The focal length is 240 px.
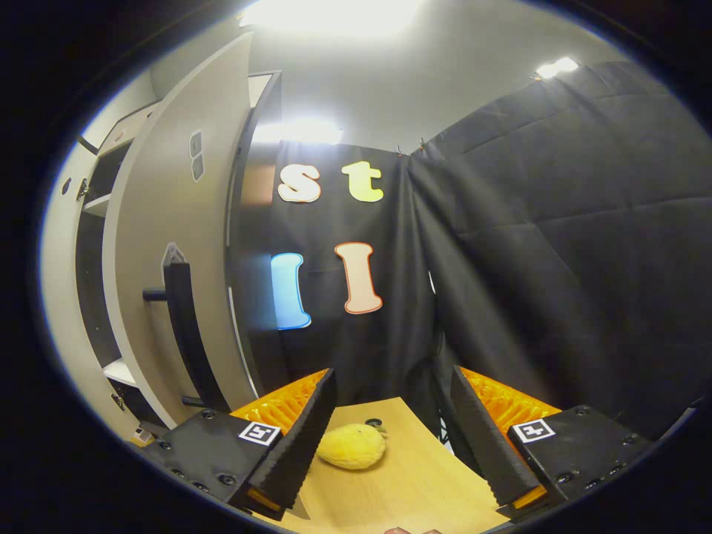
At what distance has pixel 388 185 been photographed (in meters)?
1.088

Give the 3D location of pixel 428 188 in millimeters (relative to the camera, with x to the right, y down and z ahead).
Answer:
(312, -401, 967)

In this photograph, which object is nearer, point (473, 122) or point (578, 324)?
point (578, 324)

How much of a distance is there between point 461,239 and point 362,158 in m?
0.710

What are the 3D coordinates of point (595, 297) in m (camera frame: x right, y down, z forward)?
(0.563, 0.082, 0.340)

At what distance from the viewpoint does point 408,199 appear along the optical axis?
1066mm

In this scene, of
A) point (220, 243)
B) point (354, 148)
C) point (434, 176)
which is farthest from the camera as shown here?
point (354, 148)

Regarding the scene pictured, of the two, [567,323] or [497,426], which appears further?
[567,323]

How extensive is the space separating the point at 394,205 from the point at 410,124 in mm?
758

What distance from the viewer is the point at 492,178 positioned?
64.7 cm

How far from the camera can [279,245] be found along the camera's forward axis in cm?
82.1

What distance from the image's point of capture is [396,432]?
557 millimetres

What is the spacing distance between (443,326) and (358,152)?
3.411 feet

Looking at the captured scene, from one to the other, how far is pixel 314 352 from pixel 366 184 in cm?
85.0

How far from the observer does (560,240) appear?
1.440ft

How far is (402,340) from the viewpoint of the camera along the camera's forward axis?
2.960 feet

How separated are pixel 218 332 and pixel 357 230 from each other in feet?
2.439

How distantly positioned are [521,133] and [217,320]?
3.134 ft

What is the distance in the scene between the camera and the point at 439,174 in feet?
2.982

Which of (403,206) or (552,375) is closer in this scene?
(552,375)

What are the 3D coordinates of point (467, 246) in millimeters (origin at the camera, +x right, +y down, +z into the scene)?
(385, -83, 752)

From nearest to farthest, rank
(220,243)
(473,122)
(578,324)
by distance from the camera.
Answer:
(220,243) → (578,324) → (473,122)

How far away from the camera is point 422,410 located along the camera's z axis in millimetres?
818
